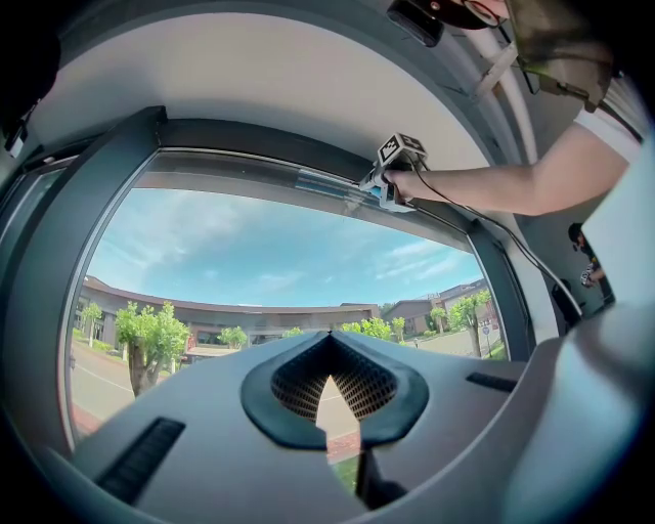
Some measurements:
point 425,145 z-depth (metres):
0.39
point 221,163 z distance from camera (metres):
0.35
real distance point 353,188 to point 221,163 (metres):
0.43
more distant: point 353,188 or point 216,155:
point 353,188
camera-to-point 202,164 distance (metres):
0.33
